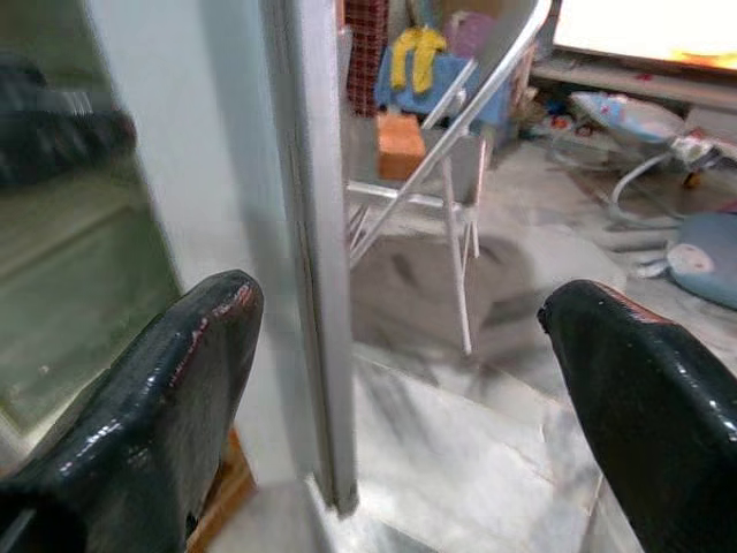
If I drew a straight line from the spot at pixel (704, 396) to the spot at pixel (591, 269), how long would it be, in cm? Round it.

That's roughly 148 cm.

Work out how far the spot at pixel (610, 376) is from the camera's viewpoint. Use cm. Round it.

Its depth is about 8 cm.

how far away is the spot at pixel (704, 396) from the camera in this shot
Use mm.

I'd estimate 60 mm.

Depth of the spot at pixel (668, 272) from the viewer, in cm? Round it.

About 138 cm from the camera.

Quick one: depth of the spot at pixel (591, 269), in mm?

About 1402 mm.

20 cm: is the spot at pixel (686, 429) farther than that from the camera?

No.

